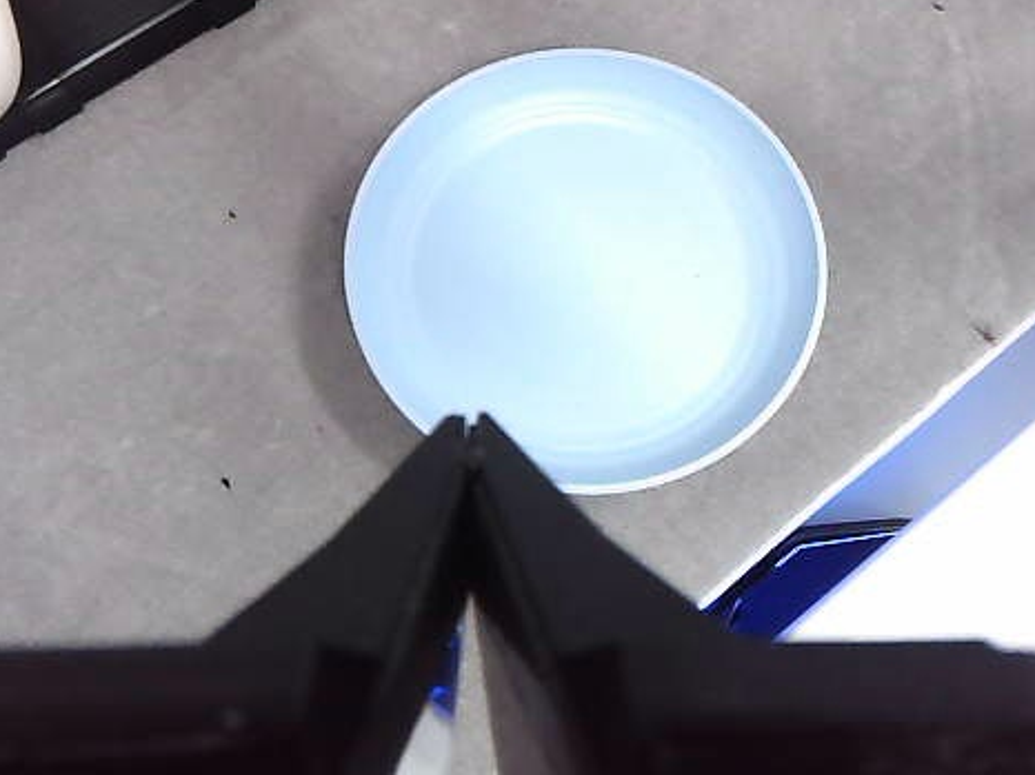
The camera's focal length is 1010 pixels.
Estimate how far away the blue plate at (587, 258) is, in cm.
42.7
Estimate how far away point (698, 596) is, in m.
0.39
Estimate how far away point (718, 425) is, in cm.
40.4
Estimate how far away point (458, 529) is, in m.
0.11
